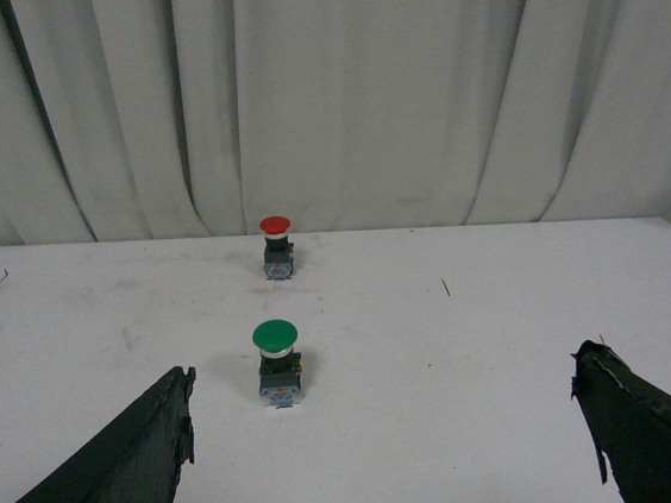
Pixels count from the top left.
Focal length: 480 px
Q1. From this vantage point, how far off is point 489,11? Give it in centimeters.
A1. 56.6 cm from the camera.

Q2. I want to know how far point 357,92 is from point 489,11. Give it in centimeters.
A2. My estimate is 17.9 cm.

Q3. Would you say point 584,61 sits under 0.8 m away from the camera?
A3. Yes

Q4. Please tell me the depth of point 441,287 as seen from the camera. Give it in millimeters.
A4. I'd estimate 591 mm.

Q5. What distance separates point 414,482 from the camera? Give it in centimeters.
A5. Point 414,482 sits about 36.0 cm away.

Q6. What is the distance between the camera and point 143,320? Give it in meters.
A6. Roughly 0.541 m.

